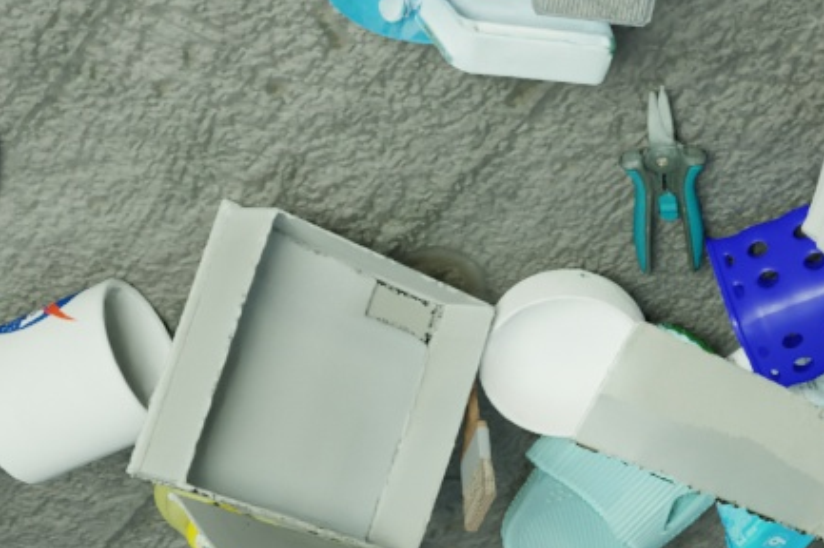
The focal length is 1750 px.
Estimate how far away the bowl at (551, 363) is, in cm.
106.0
